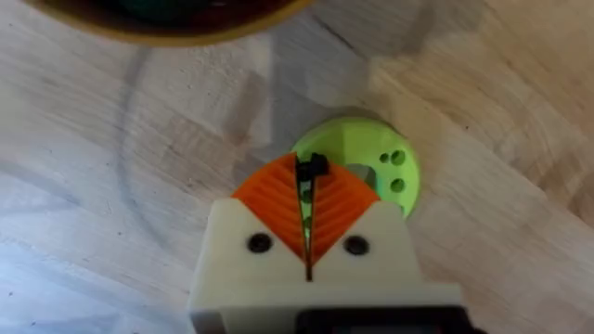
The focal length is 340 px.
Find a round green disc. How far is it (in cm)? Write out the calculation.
Location: (375, 162)
Edges: (316, 127), (419, 183)
Span in the image = sqrt((419 - 316)**2 + (183 - 127)**2) = 117 px
Real span ~ 7.6 cm
Depth = focal length * real span / span in the image = 340 * 7.6 / 117 = 22.1 cm
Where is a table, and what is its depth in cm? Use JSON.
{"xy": [111, 186], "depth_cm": 21.9}
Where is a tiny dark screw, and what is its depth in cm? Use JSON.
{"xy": [316, 167], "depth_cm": 18.6}
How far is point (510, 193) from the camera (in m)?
0.246
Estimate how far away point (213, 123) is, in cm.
21.2
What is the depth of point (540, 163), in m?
0.241
